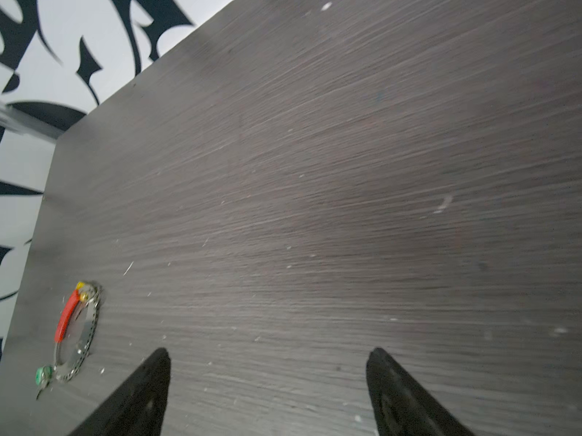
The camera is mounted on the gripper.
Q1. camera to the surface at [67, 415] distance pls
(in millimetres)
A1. Looking through the camera, the surface at [67, 415] is about 290 millimetres away.

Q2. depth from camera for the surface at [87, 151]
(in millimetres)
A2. The surface at [87, 151] is at a depth of 471 millimetres.

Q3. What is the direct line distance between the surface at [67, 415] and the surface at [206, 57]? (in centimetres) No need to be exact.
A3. Straight-line distance, the surface at [67, 415] to the surface at [206, 57]: 48 centimetres.

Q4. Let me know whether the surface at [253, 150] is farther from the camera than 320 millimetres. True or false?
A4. False

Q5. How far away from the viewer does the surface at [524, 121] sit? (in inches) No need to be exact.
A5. The distance from the camera to the surface at [524, 121] is 6 inches.

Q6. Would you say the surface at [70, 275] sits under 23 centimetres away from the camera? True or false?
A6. False

